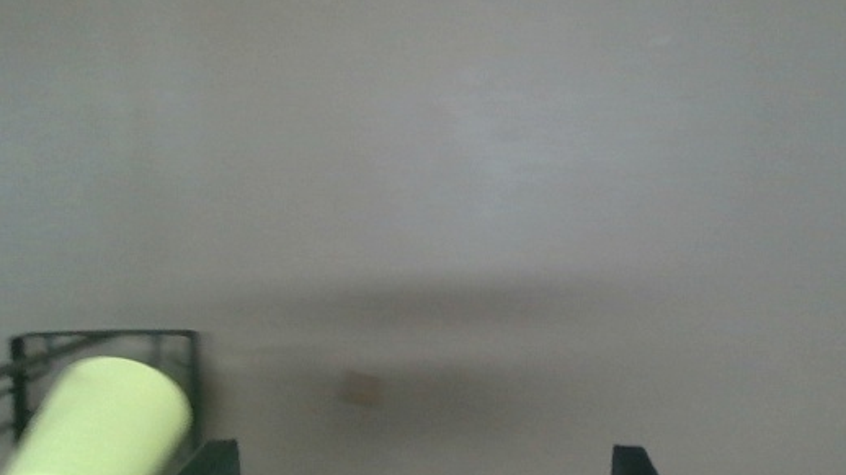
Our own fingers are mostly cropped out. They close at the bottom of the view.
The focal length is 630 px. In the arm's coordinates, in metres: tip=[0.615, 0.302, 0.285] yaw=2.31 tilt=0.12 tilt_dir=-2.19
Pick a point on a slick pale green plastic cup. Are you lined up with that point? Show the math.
Slick pale green plastic cup: pixel (111, 421)
Where the gripper would land: (464, 311)
Gap right in the image ~ -0.189 m
Gap up in the image ~ -0.044 m
Image right, in the arm's axes = (cos(yaw), sin(yaw)) = (cos(2.31), sin(2.31)) = (-0.674, 0.739)
Image up, in the arm's axes = (-sin(yaw), cos(yaw)) = (-0.739, -0.674)
Move = gap right * image right + gap up * image up = -0.189 * (-0.674, 0.739) + (-0.044) * (-0.739, -0.674) = (0.160, -0.110) m
New position = tip + move = (0.615, 0.302) + (0.160, -0.110) = (0.775, 0.192) m
Distance to move = sqrt(0.160**2 + (-0.110)**2) = 0.194 m
Lined up (within 0.02 m)? 0.194 >= 0.02, so no
